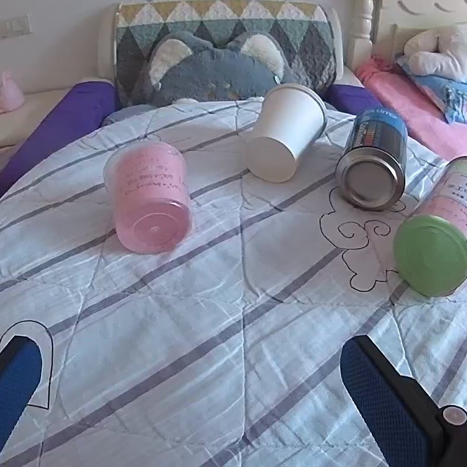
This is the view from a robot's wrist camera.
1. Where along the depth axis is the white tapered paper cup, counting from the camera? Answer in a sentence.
It's 30.9 cm away.
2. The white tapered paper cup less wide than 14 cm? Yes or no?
Yes.
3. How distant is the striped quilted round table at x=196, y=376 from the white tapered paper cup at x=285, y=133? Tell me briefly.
approx 22.1 cm
